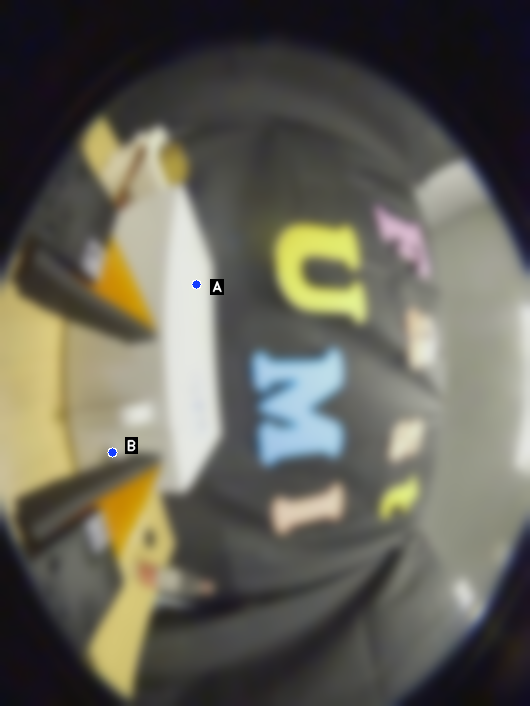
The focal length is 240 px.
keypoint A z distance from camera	0.386 meters
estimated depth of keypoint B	0.224 meters
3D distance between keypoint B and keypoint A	0.306 meters
